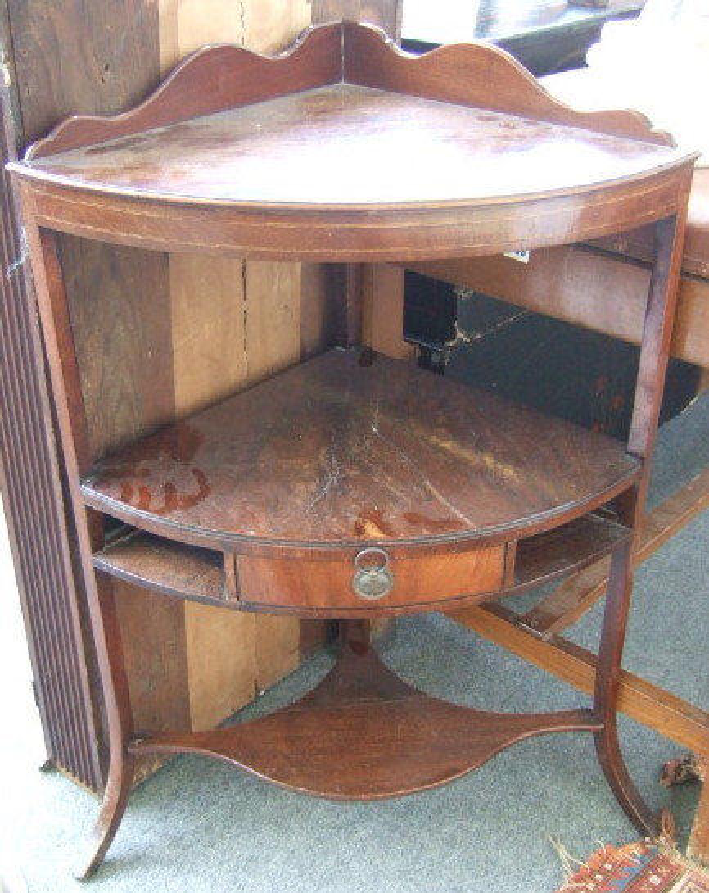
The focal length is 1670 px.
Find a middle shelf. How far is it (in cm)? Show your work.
Pixel: (357, 492)
Edge pixels: (87, 502), (637, 477)
Span in pixels = √((637 − 87)² + (502 − 477)²) = 551 px
Real span ≈ 58.4 cm
Depth = focal length × real span ÷ span in pixels = 1670 × 58.4 ÷ 551 = 177.0 cm
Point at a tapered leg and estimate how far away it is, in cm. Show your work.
Pixel: (115, 731)
Edge pixels: (85, 879), (108, 580)
Span in pixels = √((108 − 85)² + (879 − 580)²) = 300 px
Real span ≈ 34.6 cm
Depth = focal length × real span ÷ span in pixels = 1670 × 34.6 ÷ 300 = 192.6 cm
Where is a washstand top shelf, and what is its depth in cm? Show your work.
Pixel: (352, 156)
Edge pixels: (13, 166), (691, 156)
Span in pixels = √((691 − 13)² + (166 − 156)²) = 678 px
Real span ≈ 66.6 cm
Depth = focal length × real span ÷ span in pixels = 1670 × 66.6 ÷ 678 = 164.0 cm
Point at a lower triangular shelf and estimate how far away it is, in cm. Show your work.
Pixel: (367, 736)
Edge pixels: (131, 746), (600, 723)
Span in pixels = √((600 − 131)² + (746 − 723)²) = 470 px
Real span ≈ 55.6 cm
Depth = focal length × real span ÷ span in pixels = 1670 × 55.6 ÷ 470 = 197.6 cm
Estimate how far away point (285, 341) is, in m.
2.05
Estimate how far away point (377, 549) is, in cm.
166.9
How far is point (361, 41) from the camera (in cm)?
190.8
